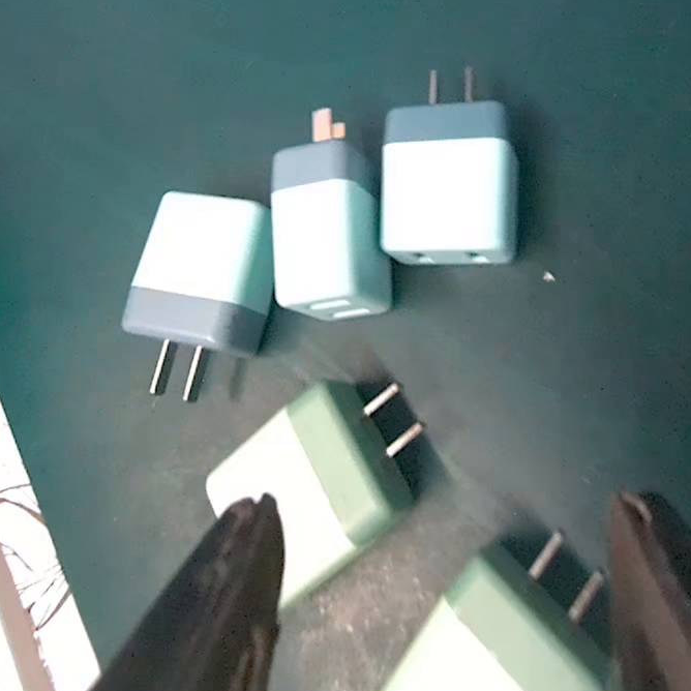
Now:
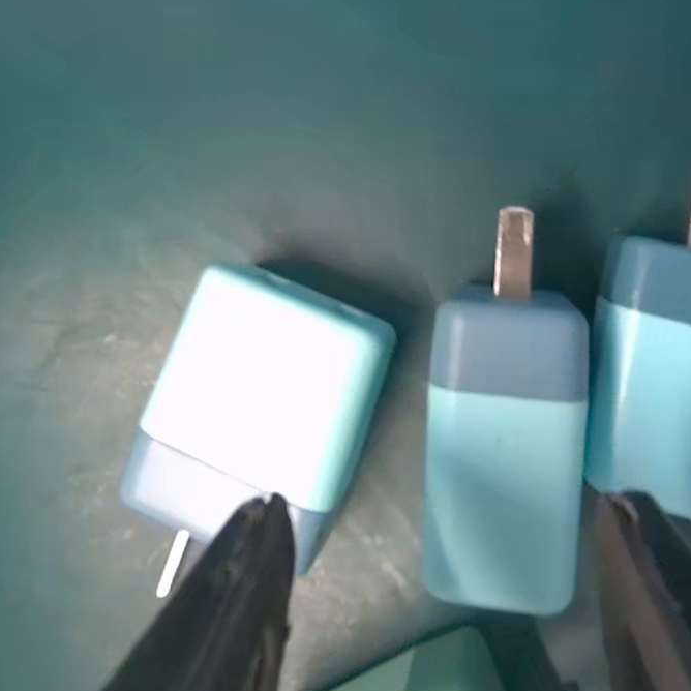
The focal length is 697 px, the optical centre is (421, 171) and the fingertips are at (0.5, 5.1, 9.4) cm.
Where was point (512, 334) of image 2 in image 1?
[310, 154]
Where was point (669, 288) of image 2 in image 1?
[410, 126]
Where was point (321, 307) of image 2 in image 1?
[229, 198]
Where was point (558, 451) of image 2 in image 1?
[340, 207]
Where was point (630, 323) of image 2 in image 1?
[390, 150]
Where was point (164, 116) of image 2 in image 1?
[147, 141]
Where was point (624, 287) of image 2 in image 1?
[388, 134]
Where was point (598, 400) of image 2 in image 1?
[380, 200]
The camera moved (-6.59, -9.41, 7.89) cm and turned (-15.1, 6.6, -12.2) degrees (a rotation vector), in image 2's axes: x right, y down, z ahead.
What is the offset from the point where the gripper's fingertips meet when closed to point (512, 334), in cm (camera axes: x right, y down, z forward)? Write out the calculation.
Match in image 1: (310, 154)
Lens distortion: small
Without the rotation = (310, 154) rotated by (15.1, -6.6, 12.2) degrees = (246, -72)
Parallax in y = -72 - 334 = -406 px
Pixels from centre = -72 - 171 = -243 px
Depth = (focal length × move down - pixels from centre × move ahead) / parallax = (697 × (-9.41) - (-243) × 7.89) / (-406) = (-6558.77 - (-1917.27)) / (-406) = -4641.5 / (-406) = 11.4 cm
Right of the camera ≈ 1.5 cm
Down from the camera ≈ 2.5 cm
From the fingertips = (right, down, depth) - fingertips = (1.5, 2.5, 11.4) - (0.5, 5.1, 9.4) = (1.0, -2.6, 2.0) cm
Between the fingers? no
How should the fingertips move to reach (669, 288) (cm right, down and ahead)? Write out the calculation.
Match in image 1: (410, 126)
Lens distortion: small
Without the rotation = (410, 126) rotated by (15.1, -6.6, 12.2) degrees = (357, -76)
Parallax in y = -76 - 288 = -364 px
Pixels from centre = -76 - 171 = -247 px
Depth = (focal length × move down - pixels from centre × move ahead) / parallax = (697 × (-9.41) - (-247) × 7.89) / (-364) = (-6558.77 - (-1948.83)) / (-364) = -4609.94 / (-364) = 12.7 cm
Right of the camera = (x - centre x) × depth / focal length = (669 - 421) × 12.7 / 697 = 4.5 cm
Down from the camera = (y - centre y) × depth / focal length = (288 - 171) × 12.7 / 697 = 2.1 cm
From the fingertips = (right, down, depth) - fingertips = (4.5, 2.1, 12.7) - (0.5, 5.1, 9.4) = (4.0, -3.0, 3.3) cm
Between the fingers? no
